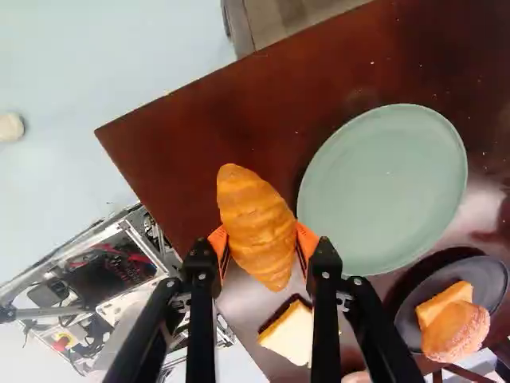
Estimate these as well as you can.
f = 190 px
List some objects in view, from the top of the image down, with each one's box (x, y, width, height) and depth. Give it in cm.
light green plate: [297, 104, 170, 171], 28.0 cm
bread slice: [415, 281, 58, 50], 35.8 cm
bread slice: [258, 300, 55, 66], 34.6 cm
bread slice: [422, 300, 68, 63], 32.0 cm

